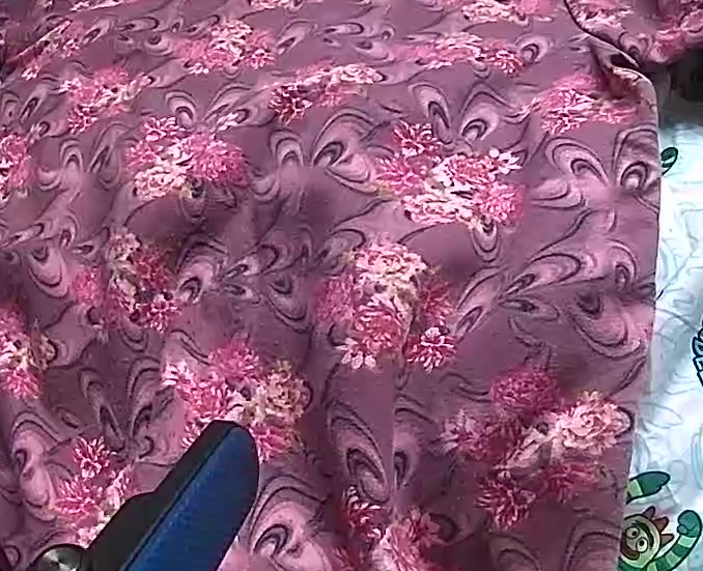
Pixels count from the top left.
(1) Looking at this photo, what's the depth of the spot at [567, 170]? (Unit: cm) Reply in plain English.
Solution: The camera sees the spot at [567, 170] at a depth of 27.4 cm.
(2) I want to know how far the spot at [686, 215] is from the camera. (Unit: cm) Reply in plain English.
Solution: The image puts the spot at [686, 215] at a depth of 25.3 cm.
(3) In this photo, does the spot at [177, 364] lie less than 10 cm from the point the shot was taken from? Reply YES or NO.
Solution: NO
(4) Estimate the depth separation of the spot at [340, 334] relative to the spot at [487, 529]. (Unit: cm) Reply in plain English.
Solution: The depth of the spot at [340, 334] exceeds that of the spot at [487, 529] by 3.6 cm.
(5) At what distance from the camera does the spot at [483, 10] appear? (Unit: cm) Reply in plain English.
Solution: In this image, the depth of the spot at [483, 10] is roughly 36.5 cm.
(6) So how far away from us is the spot at [245, 151] in this picture? (Unit: cm) Reply in plain English.
Solution: The image puts the spot at [245, 151] at a depth of 31.4 cm.
(7) Tell me the distance between the spot at [483, 10] and the spot at [177, 364]. (Unit: cm) Reply in plain English.
Solution: The distance of the spot at [483, 10] from the spot at [177, 364] is about 27.3 cm.
